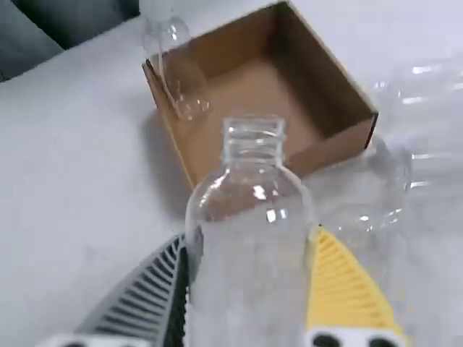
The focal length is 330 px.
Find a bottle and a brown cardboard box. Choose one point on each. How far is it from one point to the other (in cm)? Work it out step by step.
Bottle: pixel (166, 32), depth ≈ 24.8 cm
Brown cardboard box: pixel (264, 63), depth ≈ 33.0 cm
Offset in the image plane ≈ 8.2 cm
Depth offset = 33.0 − 24.8 = 8.2 cm
Straight-line distance = √(offset in the image plane² + depth offset²) = √(8.2² + 8.2²) = 11.6 cm
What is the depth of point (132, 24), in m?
0.390
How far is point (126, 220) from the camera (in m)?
0.288
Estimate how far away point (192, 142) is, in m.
0.305
